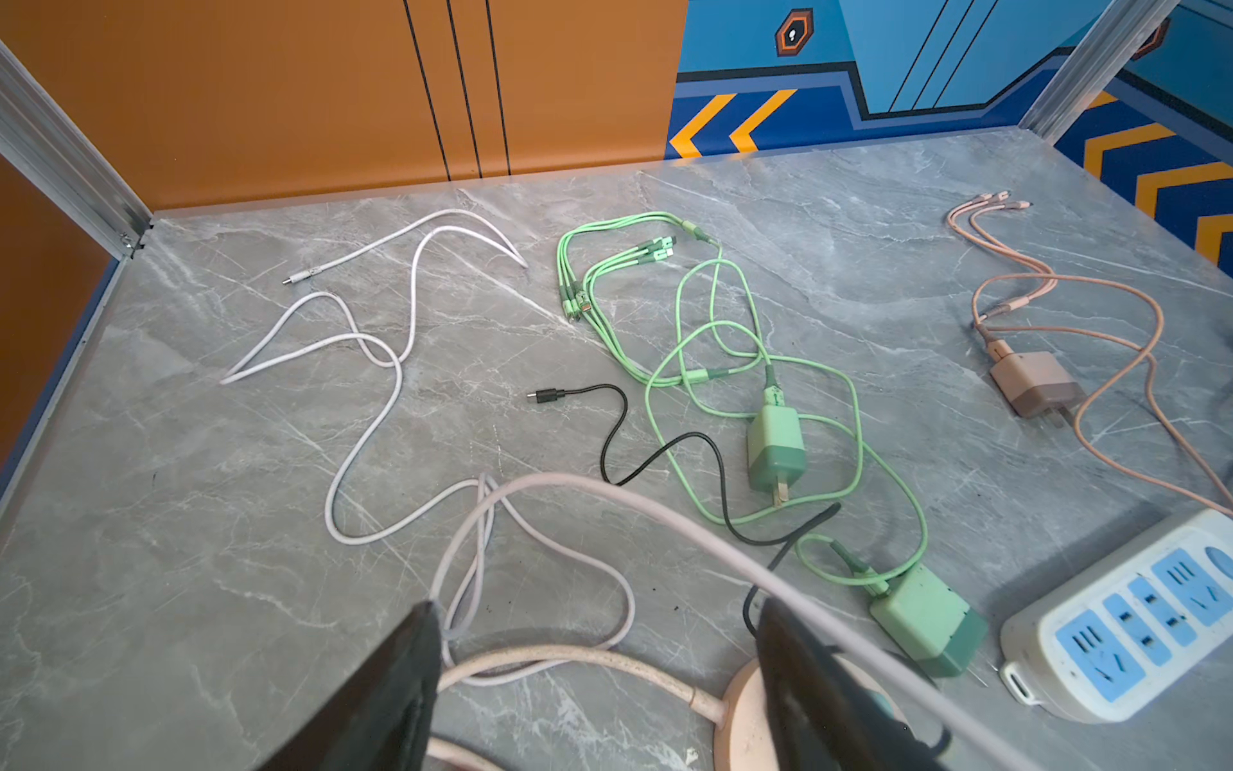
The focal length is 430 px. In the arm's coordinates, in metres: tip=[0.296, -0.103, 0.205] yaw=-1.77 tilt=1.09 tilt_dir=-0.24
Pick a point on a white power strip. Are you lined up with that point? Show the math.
White power strip: pixel (1102, 644)
Spot straight below the gripper: (584, 676)
Offset right in the picture ≈ 0.295 m
Offset up in the picture ≈ 0.012 m
Picture right, in the arm's axes = (cos(yaw), sin(yaw)) = (cos(-1.77), sin(-1.77)) = (-0.198, -0.980)
Picture up, in the arm's axes = (-sin(yaw), cos(yaw)) = (0.980, -0.198)
Move = offset right × picture right + offset up × picture up = 0.295 × (-0.198, -0.980) + 0.012 × (0.980, -0.198) = (-0.047, -0.291) m
Target = tip + move = (0.296, -0.103) + (-0.047, -0.291) = (0.249, -0.394) m
Length of the move = √((-0.047)² + (-0.291)²) = 0.295 m
Lined up (within 0.02 m)? 0.295 ≥ 0.02, so no
